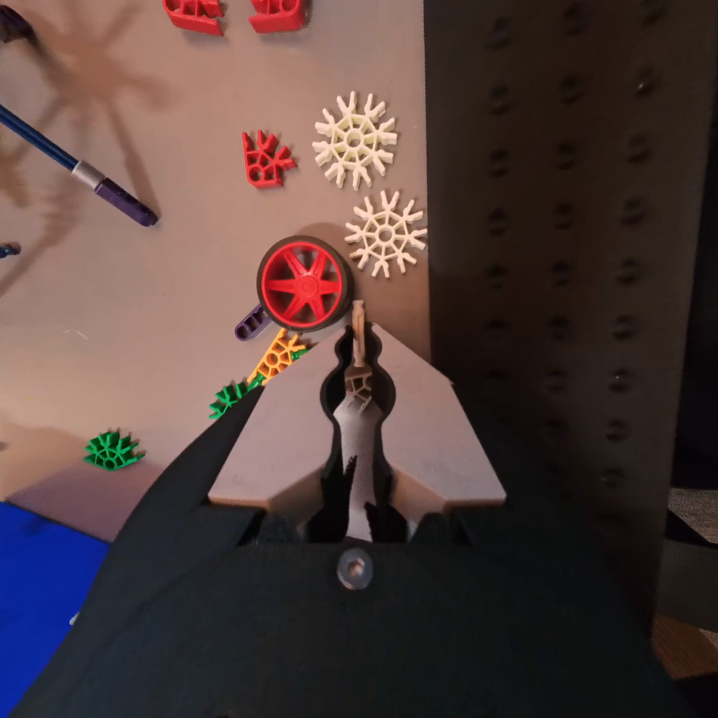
Estimate the camera's range to the spot at (635, 145).
Answer: 0.109 meters
What is the distance between the camera and the spot at (204, 288)?
Answer: 0.162 meters
Depth of the spot at (147, 105) from the viewer?
Answer: 0.150 meters
camera to the spot at (604, 2) distance pls
Answer: 0.103 meters
How far into the scene is the spot at (605, 426), counting from the camera?
Answer: 0.126 meters
Give me the range from the camera to the spot at (442, 614).
Answer: 0.044 meters
From where this photo was taken, how far away is the spot at (507, 467)?
Answer: 0.070 meters
